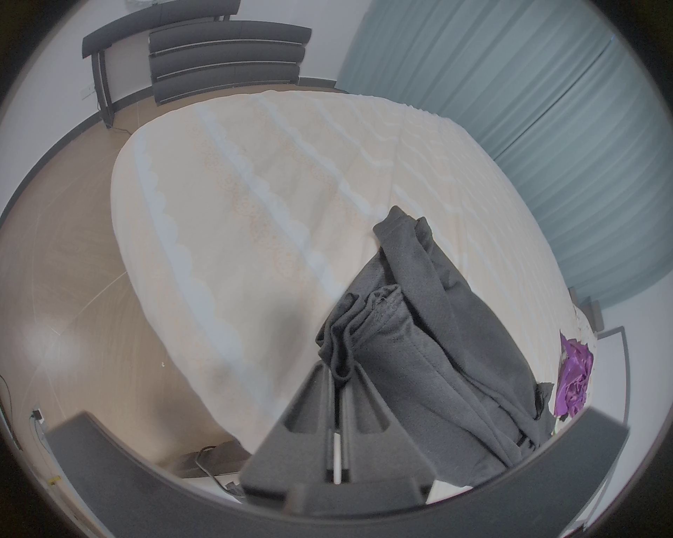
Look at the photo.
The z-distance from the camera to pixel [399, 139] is 26.1 centimeters.
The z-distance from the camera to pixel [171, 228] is 9.5 centimeters.
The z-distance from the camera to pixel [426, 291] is 12.8 centimeters.
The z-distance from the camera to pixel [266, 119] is 16.5 centimeters.
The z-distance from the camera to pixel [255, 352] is 9.1 centimeters.
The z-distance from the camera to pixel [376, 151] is 21.9 centimeters.
